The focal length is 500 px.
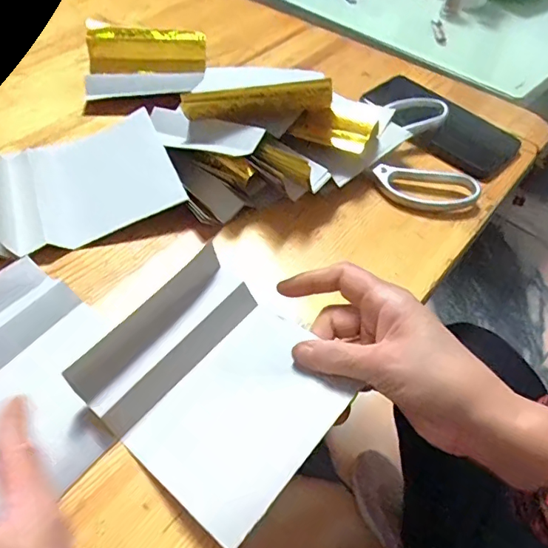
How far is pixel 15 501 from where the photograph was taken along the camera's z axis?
20.3cm

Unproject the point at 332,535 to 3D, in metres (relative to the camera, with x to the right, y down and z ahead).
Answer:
(0.092, 0.410, 0.778)

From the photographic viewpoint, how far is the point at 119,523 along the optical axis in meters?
0.28

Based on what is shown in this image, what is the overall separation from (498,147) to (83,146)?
0.42 m

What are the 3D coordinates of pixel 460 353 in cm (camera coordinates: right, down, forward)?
(10.9, 4.6, 29.1)

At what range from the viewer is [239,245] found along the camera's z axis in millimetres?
438

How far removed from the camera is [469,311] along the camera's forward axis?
111.5cm

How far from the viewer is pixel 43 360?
13.03 inches

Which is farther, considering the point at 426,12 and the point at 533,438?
the point at 426,12

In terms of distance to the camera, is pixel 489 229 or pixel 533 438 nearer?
pixel 533 438

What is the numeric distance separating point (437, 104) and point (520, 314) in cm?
76.1

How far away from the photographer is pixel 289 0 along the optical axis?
1.08 m

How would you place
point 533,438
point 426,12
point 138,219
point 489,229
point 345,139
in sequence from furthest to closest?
point 489,229
point 426,12
point 345,139
point 138,219
point 533,438

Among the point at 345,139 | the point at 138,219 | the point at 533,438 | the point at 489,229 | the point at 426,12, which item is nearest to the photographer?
the point at 533,438

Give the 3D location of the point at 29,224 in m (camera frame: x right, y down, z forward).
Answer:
(-0.204, -0.042, 0.412)

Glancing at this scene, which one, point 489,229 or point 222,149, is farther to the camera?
point 489,229

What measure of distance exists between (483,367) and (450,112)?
1.060ft

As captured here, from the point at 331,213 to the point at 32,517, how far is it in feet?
1.08

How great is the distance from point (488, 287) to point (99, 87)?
3.107 ft

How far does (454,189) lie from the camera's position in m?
0.48

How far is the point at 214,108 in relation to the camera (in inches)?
17.66

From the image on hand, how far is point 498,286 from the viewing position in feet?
3.80

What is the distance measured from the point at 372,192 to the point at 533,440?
0.869 feet
